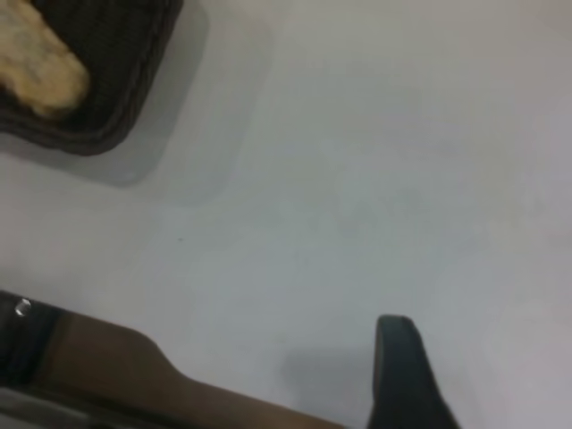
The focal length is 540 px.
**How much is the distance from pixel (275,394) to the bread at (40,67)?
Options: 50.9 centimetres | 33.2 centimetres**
33.2 centimetres

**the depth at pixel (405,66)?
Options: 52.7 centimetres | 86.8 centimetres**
52.7 centimetres

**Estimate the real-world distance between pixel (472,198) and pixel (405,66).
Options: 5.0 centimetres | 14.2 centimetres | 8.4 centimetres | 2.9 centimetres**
14.2 centimetres

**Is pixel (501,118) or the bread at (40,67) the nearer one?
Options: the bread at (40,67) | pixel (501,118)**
the bread at (40,67)

